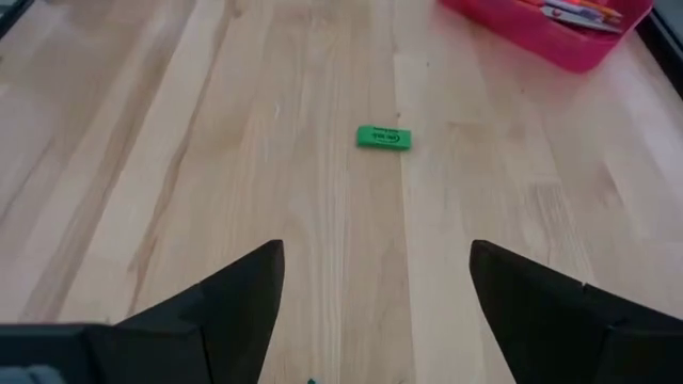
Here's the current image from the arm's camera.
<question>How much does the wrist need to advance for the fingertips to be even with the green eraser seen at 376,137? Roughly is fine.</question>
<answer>Approx. 21 cm.</answer>
